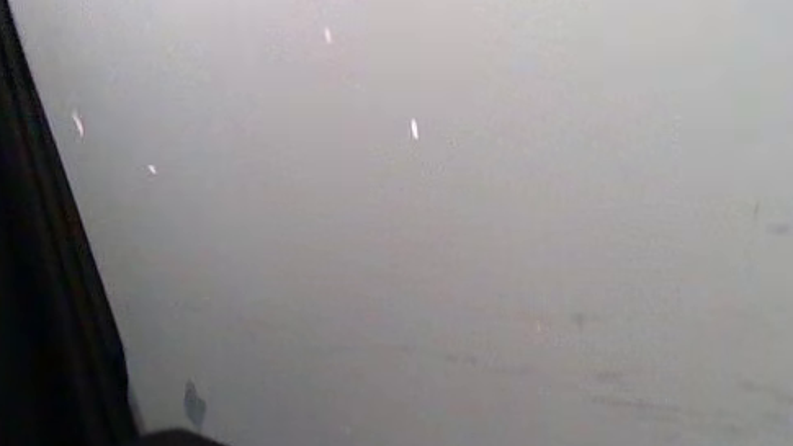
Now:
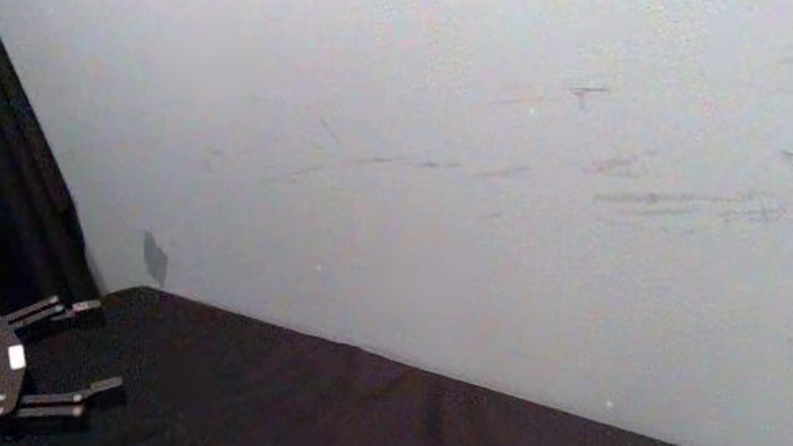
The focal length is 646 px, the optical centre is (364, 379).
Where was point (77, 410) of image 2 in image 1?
out of view
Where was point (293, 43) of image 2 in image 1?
[336, 248]
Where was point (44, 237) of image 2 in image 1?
[92, 378]
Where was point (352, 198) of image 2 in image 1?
[380, 376]
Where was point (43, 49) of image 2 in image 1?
[113, 223]
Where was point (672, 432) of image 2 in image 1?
out of view
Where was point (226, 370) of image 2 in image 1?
out of view
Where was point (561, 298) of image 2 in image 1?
out of view
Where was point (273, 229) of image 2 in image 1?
[307, 393]
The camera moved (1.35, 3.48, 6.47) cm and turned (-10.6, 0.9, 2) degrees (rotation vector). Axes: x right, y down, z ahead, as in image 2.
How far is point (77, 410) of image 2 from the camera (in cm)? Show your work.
In image 1: out of view, so can't triangulate
Depth ≈ 37.0 cm
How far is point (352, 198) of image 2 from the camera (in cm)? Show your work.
In image 1: (380, 376)
Lens distortion: small
Without the rotation = (380, 376) rotated by (10.6, -0.9, -2) degrees = (368, 255)
Shift in y = 255 − 198 = 57 px
Pixels from centre = 255 − 379 = -124 px
Depth = (focal length × move down − pixels from centre × move ahead) ÷ shift = (646 × 3.48 − (-124) × 6.47) ÷ 57 = (2248.08 − (-802.28)) ÷ 57 = 3050.36 ÷ 57 = 53.5 cm
